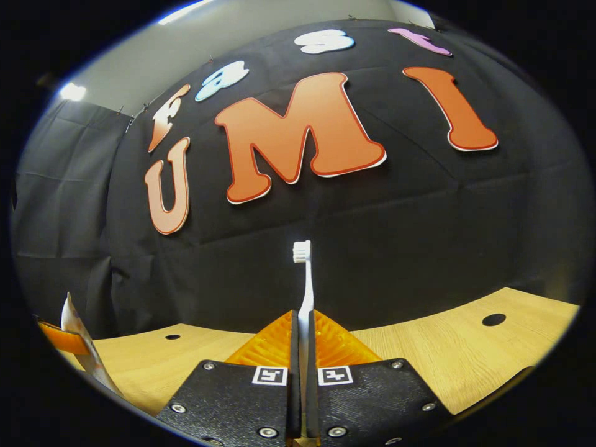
> Tell me how far into the scene the spot at column 436, row 115 sits, measured from the camera.
302mm.
> How long would a straight line from the spot at column 469, row 197 to the spot at column 181, row 129 be?
868mm.
> Which of the spot at column 179, row 351 and the spot at column 469, row 197 is the camera farther from?
The spot at column 179, row 351.
> Estimate the camera's range to the spot at column 181, row 129.
541mm.
> What distance separates the spot at column 263, row 92 from the camera?
429mm.
> Depth of the spot at column 218, row 105 from the viewer?
484mm.
> What's the camera's distance to the spot at column 236, row 282?
499mm.
> Please estimate how far the spot at column 179, row 351 lies from the spot at column 263, row 92.
849mm.
